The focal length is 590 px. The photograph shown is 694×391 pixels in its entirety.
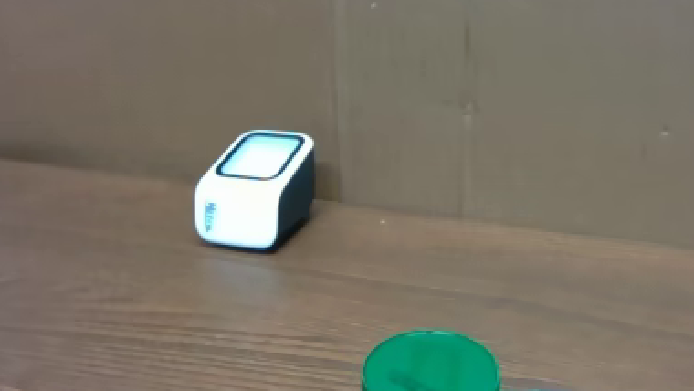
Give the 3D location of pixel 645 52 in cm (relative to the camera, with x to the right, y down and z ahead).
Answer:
(26.8, -12.9, 51.1)

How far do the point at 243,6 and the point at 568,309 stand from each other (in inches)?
18.42

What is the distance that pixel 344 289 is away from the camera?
0.515 meters

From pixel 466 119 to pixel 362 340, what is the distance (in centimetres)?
27.2

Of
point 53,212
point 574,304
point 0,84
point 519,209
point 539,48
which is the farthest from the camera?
point 0,84

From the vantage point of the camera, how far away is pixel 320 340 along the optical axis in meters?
0.443

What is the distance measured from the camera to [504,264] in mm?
543

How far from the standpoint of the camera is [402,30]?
0.603 meters

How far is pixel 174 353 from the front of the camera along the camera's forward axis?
44.0 centimetres

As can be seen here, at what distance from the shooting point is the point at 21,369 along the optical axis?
43.3cm

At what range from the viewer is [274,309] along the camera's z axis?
19.25 inches

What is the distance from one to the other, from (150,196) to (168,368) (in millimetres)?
366

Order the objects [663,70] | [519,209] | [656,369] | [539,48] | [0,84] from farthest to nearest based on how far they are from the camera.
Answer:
[0,84] → [519,209] → [539,48] → [663,70] → [656,369]

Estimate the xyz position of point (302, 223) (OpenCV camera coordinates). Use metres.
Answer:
(-0.046, 0.031, 0.653)

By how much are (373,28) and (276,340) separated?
0.335m

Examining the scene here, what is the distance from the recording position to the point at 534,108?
57.1 centimetres

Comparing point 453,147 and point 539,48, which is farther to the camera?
point 453,147

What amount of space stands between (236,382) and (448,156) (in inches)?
13.21

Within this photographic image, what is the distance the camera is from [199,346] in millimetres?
448

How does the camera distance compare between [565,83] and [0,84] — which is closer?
[565,83]

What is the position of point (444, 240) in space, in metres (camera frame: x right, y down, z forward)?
(0.101, 0.046, 0.596)

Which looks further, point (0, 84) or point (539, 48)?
point (0, 84)

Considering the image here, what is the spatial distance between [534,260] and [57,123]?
2.259 ft
